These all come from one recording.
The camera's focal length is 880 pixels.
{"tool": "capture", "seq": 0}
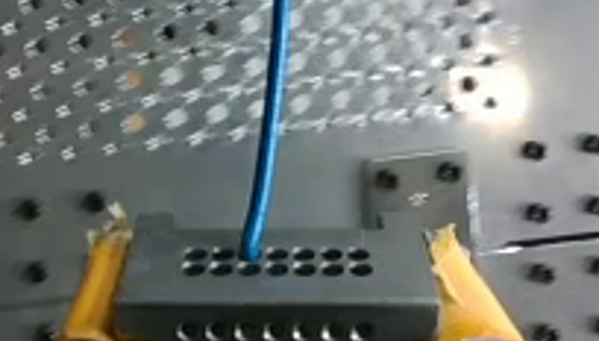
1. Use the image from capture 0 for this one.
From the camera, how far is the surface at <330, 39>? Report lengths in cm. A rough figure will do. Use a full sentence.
The estimated depth of the surface at <330, 39> from the camera is 41 cm.
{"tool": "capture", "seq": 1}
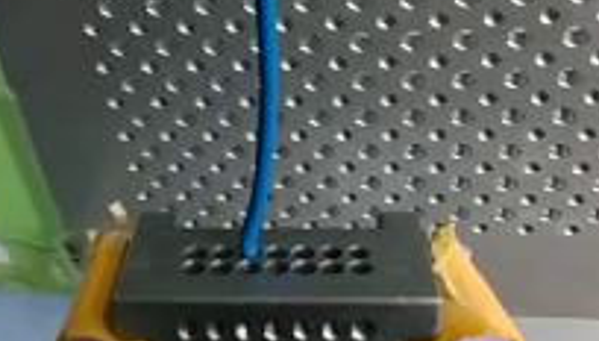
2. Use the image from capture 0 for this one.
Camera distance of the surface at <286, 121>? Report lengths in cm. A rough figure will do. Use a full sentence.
The depth of the surface at <286, 121> is 42 cm.
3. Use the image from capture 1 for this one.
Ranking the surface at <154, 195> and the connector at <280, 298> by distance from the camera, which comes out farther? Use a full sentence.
Of the surface at <154, 195> and the connector at <280, 298>, the camera is farther from the surface at <154, 195>.
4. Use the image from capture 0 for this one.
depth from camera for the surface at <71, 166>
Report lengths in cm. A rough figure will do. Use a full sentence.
The distance between the lens and the surface at <71, 166> is 41 cm.
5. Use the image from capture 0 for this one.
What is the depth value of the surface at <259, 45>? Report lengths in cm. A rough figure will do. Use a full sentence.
The surface at <259, 45> is at a depth of 41 cm.
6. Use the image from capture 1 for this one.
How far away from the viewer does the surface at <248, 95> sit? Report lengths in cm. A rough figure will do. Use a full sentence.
The camera sees the surface at <248, 95> at a depth of 38 cm.
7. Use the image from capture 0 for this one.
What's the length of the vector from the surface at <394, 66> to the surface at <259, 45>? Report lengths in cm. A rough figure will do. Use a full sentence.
Measured point to point, the surface at <394, 66> and the surface at <259, 45> are 6 cm apart.
